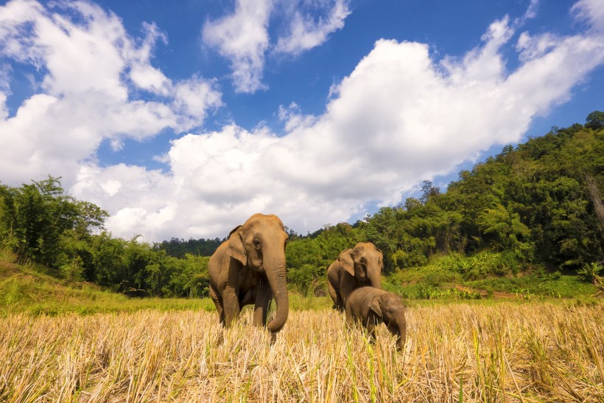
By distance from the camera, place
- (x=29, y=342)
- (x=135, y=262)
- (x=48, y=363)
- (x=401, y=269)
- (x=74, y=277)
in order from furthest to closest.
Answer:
(x=401, y=269), (x=135, y=262), (x=74, y=277), (x=29, y=342), (x=48, y=363)

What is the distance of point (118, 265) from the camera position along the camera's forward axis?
3956 centimetres

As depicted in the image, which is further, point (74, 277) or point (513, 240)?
point (513, 240)

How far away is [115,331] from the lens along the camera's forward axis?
535 centimetres

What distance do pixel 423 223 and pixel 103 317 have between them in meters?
65.7

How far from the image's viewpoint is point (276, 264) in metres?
5.44

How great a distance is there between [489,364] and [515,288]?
33.1 metres

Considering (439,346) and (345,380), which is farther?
(439,346)

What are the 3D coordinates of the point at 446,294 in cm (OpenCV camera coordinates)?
(1457, 931, 2919)

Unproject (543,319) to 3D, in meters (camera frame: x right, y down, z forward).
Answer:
(6.40, 3.13, 7.67)

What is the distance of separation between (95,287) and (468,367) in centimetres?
3455

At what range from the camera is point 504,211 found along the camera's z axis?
5419cm

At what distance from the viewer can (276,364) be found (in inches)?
123

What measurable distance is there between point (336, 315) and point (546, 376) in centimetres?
722

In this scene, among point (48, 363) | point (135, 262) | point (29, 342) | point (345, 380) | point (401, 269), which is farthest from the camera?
point (401, 269)

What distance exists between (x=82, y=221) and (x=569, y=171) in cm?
7076

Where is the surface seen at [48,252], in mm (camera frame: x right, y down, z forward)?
(-22620, 4563, 25844)

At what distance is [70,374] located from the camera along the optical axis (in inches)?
105

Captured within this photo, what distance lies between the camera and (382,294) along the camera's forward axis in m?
6.67

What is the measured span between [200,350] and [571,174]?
2054 inches

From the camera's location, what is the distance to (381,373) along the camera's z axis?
7.91 ft

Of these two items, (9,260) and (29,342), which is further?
(9,260)

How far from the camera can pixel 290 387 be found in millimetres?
2535
